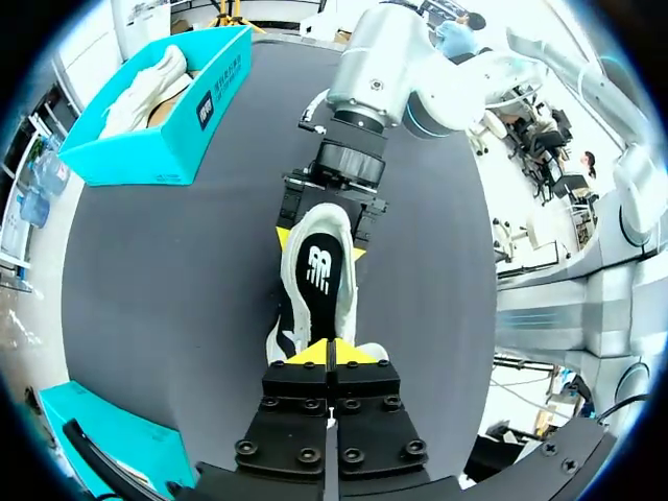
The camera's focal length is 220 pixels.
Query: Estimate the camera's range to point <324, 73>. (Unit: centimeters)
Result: ~42.7 cm
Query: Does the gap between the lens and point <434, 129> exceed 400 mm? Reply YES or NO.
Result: NO
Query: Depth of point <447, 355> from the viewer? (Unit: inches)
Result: ~13.9 in
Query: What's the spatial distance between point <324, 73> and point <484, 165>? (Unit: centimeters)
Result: ~220.2 cm
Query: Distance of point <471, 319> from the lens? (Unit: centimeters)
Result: ~38.2 cm
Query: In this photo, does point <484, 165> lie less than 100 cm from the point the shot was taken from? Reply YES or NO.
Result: NO
